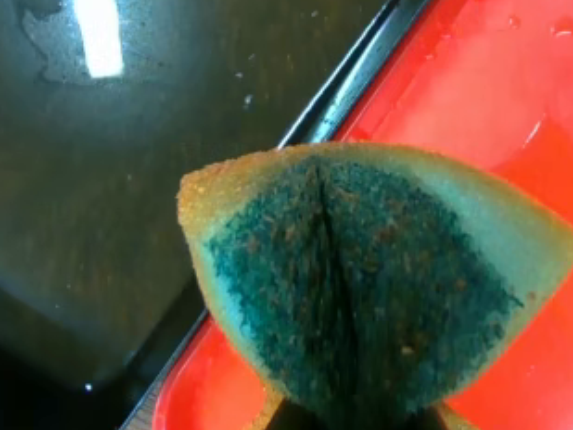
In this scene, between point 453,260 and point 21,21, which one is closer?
point 453,260

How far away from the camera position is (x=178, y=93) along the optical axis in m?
0.218

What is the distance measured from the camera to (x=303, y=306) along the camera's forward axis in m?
0.076

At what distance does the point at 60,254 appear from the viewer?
0.738 ft

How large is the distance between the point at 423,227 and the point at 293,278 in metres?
0.018

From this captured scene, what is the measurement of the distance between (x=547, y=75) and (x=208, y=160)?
5.26 inches

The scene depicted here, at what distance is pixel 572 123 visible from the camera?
0.225 m

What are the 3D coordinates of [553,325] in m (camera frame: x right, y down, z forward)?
(0.109, 0.045, 0.237)

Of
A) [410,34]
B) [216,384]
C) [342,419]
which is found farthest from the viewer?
[216,384]

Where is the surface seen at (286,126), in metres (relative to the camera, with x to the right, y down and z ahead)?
(0.001, -0.032, 0.220)

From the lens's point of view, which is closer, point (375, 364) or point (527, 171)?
point (375, 364)

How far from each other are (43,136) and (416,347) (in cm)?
18.1

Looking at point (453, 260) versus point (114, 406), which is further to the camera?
point (114, 406)

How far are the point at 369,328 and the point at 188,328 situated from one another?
0.507ft

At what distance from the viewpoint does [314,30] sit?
21.6cm

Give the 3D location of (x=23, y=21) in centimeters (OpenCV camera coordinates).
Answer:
(-8.9, -6.6, 21.3)

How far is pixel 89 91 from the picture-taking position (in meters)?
0.217

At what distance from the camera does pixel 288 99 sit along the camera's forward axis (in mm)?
219

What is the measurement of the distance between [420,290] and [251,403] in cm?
17.6

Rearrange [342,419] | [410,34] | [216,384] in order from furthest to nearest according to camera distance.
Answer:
[216,384], [410,34], [342,419]

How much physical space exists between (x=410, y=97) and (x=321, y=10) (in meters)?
0.046

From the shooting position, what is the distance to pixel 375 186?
0.079 meters

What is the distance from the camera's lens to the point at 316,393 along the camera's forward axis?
0.074 m
